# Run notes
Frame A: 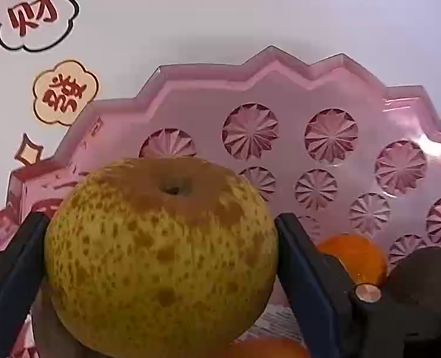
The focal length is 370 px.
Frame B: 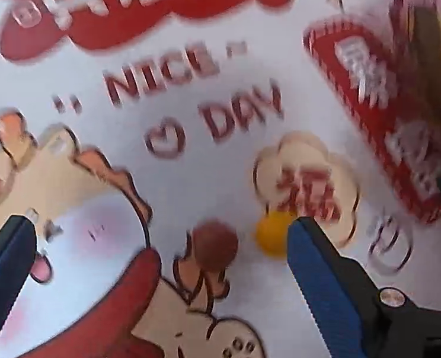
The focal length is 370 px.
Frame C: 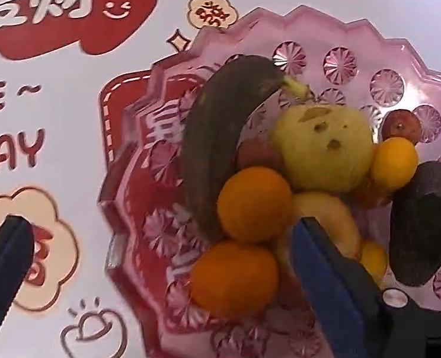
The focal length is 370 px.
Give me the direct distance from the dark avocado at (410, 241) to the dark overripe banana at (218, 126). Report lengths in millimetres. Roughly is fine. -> 142mm.
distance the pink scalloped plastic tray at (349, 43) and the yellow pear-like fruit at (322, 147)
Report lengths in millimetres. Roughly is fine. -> 107mm.
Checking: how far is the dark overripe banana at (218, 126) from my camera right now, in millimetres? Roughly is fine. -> 208mm.
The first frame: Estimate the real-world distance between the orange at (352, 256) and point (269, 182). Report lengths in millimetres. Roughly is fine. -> 58mm.
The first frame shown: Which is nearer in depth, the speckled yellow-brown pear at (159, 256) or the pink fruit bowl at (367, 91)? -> The speckled yellow-brown pear.
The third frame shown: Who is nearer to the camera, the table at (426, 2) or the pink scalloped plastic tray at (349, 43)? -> The pink scalloped plastic tray.
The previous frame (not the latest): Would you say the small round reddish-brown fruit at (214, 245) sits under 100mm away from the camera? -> No.
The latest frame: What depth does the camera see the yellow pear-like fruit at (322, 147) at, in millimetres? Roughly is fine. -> 203mm.
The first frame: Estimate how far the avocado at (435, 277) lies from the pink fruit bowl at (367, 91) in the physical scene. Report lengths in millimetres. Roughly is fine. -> 94mm.
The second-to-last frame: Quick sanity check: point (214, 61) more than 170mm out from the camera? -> Yes.
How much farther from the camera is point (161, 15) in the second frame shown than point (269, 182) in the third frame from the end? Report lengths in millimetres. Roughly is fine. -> 112mm.
